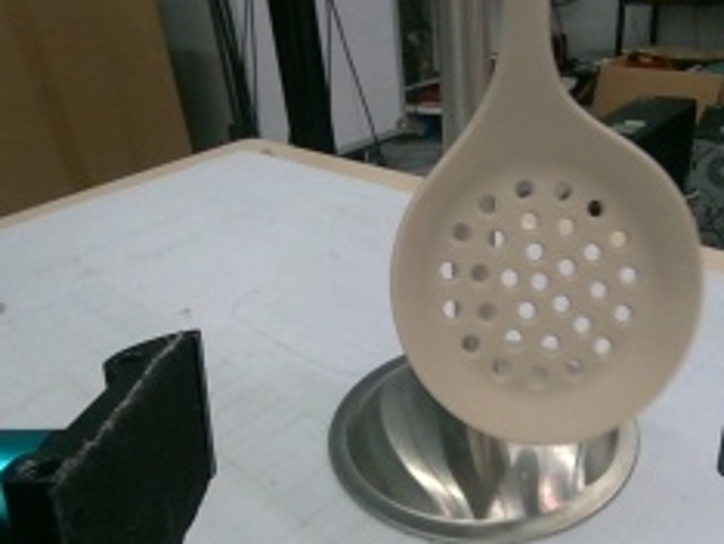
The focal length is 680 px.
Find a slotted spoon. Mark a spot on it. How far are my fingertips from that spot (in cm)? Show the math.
Where the fingertips would meet: pixel (448, 381), depth: about 11.2 cm
Slotted spoon: pixel (549, 258), depth: about 23.3 cm
Ahead = object depth - fingertip depth = 23.3 - 11.2 = 12.1 cm
Right of the fingertips: about 4.4 cm
Down from the fingertips: about -3.5 cm
Straight-line distance = sqrt(ahead^2 + right^2 + down^2) = sqrt(12.1^2 + 4.4^2 + (-3.5)^2) = 13.3 cm
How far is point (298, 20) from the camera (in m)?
1.46
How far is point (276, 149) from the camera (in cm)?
83.7
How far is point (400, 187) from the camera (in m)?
0.63
